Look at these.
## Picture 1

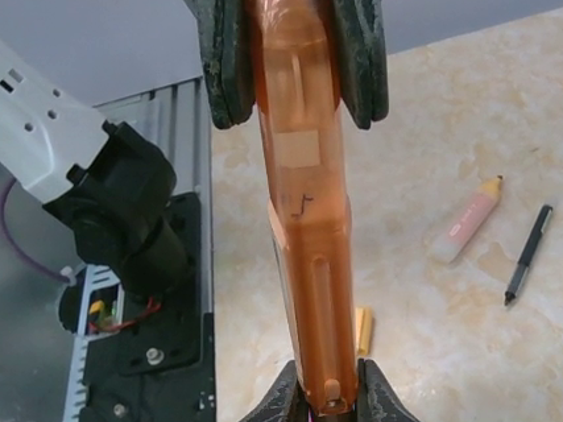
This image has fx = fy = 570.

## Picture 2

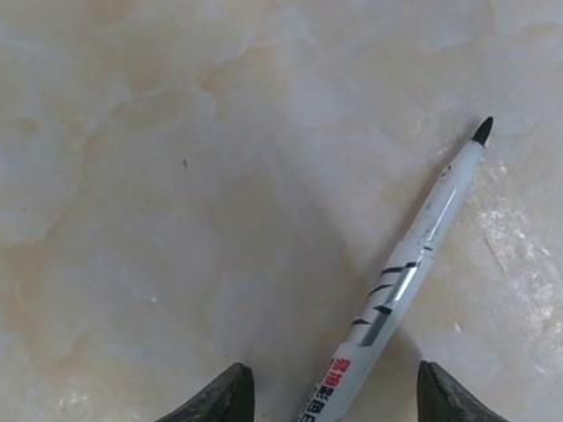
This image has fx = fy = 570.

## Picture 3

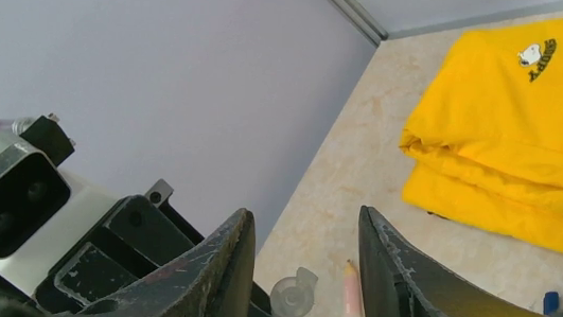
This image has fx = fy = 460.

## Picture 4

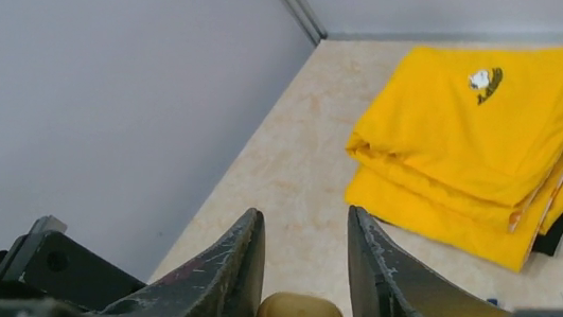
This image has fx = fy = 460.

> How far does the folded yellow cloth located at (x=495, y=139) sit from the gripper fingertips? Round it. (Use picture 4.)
roughly 17 in
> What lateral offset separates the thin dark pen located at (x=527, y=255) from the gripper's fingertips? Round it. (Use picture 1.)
6 in right to line up with the thin dark pen located at (x=527, y=255).
